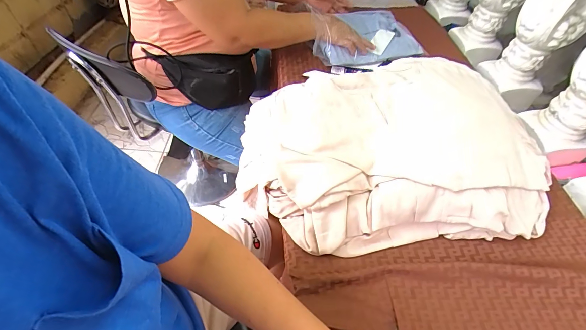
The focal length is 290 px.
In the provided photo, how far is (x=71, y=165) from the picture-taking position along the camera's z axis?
21.0cm

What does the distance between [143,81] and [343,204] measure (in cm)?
52.3

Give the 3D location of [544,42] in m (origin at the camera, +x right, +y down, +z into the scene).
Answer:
(0.598, -0.292, 0.699)

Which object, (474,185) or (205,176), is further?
(205,176)

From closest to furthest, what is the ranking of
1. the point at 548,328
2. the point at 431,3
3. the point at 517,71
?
the point at 548,328 < the point at 517,71 < the point at 431,3

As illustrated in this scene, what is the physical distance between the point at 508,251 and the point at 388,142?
27.3cm

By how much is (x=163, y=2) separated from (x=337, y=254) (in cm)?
58.8

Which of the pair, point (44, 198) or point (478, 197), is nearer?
point (44, 198)

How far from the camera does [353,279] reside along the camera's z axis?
0.446 metres

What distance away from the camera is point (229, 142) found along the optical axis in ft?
2.703

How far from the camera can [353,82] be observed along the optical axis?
56.2cm

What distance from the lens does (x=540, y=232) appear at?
0.499 metres

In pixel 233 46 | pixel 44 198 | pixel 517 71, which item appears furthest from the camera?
pixel 517 71

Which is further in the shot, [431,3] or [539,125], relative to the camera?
[431,3]

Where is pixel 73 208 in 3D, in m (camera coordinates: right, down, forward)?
(-0.162, 0.032, 0.217)

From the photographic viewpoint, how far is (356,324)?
0.419 meters

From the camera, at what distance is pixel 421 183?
0.456 metres

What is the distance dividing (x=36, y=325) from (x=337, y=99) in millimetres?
477

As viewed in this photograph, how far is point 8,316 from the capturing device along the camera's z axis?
0.593 ft

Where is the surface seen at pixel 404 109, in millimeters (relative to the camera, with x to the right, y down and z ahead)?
(202, -100, 532)

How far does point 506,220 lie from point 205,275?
46.4 cm

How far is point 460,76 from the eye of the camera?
1.863ft

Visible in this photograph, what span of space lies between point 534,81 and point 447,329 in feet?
2.406
